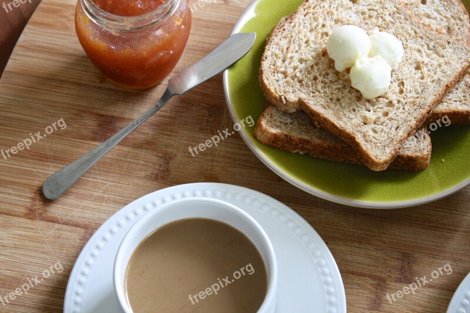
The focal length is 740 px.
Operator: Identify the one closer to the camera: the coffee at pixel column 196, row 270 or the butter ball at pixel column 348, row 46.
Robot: The coffee.
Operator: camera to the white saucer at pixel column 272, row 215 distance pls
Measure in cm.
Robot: 43.9 cm.
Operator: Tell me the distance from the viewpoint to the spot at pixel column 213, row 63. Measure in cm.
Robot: 50.5 cm.
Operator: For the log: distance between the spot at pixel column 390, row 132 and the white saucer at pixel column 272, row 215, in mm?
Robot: 100 mm.
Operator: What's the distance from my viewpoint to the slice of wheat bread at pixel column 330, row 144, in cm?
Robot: 46.8 cm.
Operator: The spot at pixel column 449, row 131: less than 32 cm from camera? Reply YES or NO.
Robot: NO.
